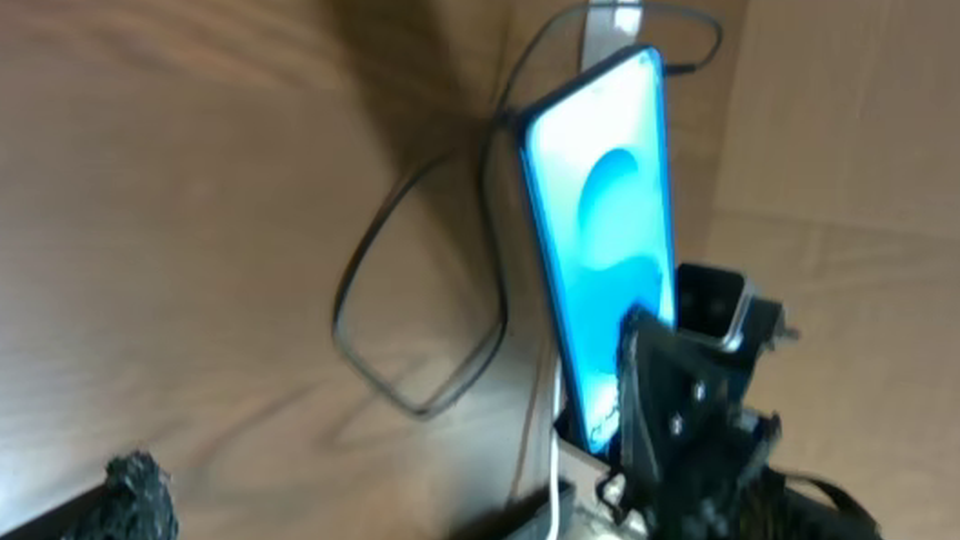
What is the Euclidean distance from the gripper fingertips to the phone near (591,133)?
The gap is 15.1 cm.
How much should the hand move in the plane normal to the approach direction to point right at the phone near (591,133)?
Move 4.8 cm to the right and 3.4 cm up.
